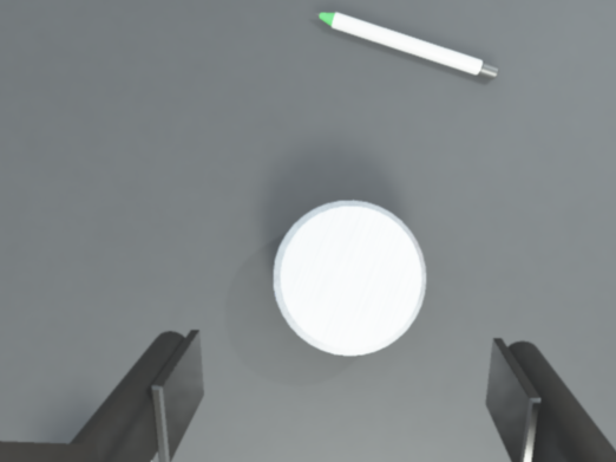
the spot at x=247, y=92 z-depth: 30 cm
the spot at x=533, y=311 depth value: 30 cm
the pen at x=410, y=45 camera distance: 30 cm
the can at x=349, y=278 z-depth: 26 cm
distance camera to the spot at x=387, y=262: 26 cm
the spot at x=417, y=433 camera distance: 29 cm
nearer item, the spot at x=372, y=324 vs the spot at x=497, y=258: the spot at x=372, y=324
